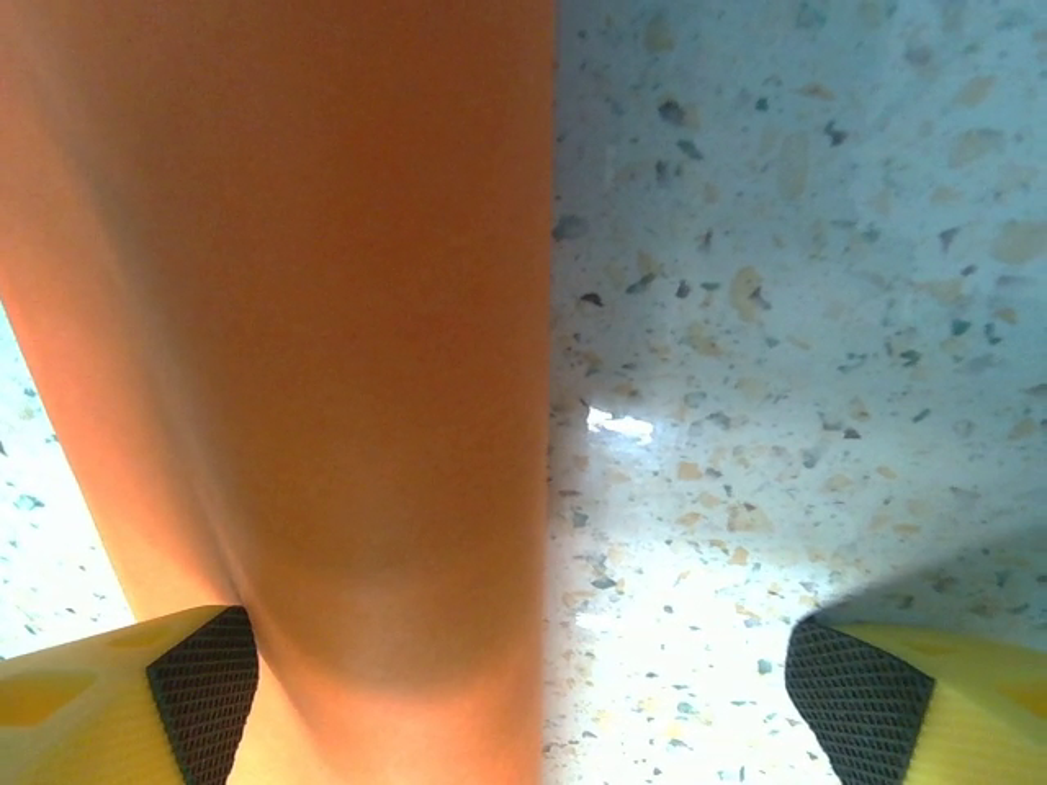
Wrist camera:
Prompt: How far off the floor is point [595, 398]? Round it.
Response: It's 0 cm up.

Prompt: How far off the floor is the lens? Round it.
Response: The camera is at 7 cm.

